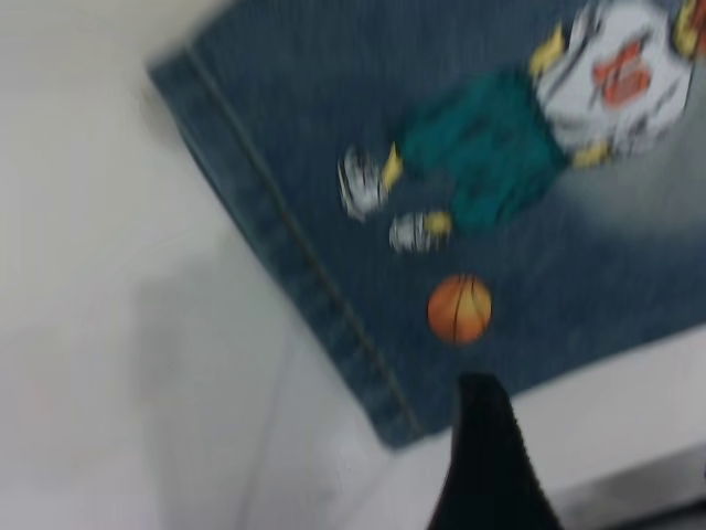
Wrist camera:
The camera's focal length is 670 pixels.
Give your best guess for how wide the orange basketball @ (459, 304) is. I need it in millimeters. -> The true width of the orange basketball @ (459, 304) is 27 millimeters.
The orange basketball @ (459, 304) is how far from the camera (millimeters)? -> The orange basketball @ (459, 304) lies at roughly 285 millimeters from the camera.
